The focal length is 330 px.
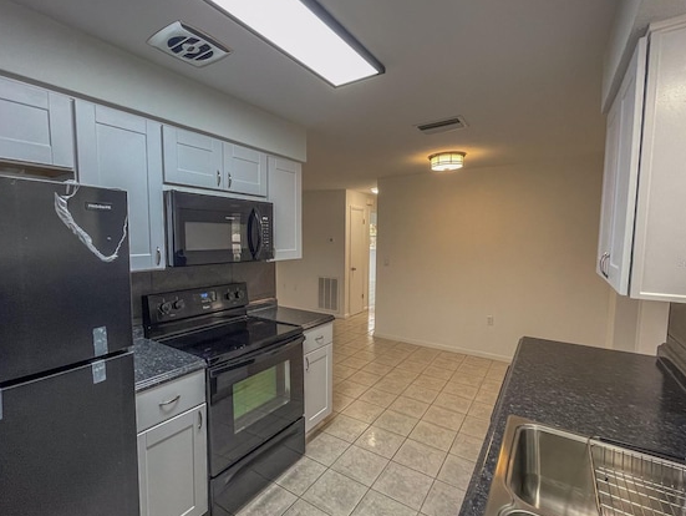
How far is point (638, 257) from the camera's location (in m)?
0.99

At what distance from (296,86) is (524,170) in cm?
311

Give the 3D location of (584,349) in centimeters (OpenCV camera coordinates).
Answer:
(138, 53, 198)

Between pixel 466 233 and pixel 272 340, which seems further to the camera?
pixel 466 233

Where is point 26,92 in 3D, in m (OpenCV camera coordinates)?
(-1.23, -0.64, 1.24)

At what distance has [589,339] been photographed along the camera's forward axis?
3767mm

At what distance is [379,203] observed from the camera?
4867 millimetres

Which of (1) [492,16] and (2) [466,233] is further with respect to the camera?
(2) [466,233]

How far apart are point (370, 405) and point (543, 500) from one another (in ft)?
6.61

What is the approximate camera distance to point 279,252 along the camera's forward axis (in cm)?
248

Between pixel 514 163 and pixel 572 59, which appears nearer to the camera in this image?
pixel 572 59

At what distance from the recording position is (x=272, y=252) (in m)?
2.31

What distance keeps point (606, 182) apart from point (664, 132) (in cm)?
67

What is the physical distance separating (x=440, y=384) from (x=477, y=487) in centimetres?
278

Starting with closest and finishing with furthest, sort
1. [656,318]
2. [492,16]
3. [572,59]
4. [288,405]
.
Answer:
1. [492,16]
2. [572,59]
3. [288,405]
4. [656,318]

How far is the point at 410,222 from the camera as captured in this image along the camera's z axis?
4.67m

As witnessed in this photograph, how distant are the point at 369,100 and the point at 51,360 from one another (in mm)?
1971

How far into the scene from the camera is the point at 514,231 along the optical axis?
4026 mm

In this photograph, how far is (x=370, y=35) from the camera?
141cm

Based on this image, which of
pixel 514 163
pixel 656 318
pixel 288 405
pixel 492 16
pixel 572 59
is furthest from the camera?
pixel 514 163

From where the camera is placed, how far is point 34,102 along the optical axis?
1.25m

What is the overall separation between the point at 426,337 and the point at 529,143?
2.68m

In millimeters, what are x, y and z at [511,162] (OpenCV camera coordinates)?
(1880, -1070, 3880)
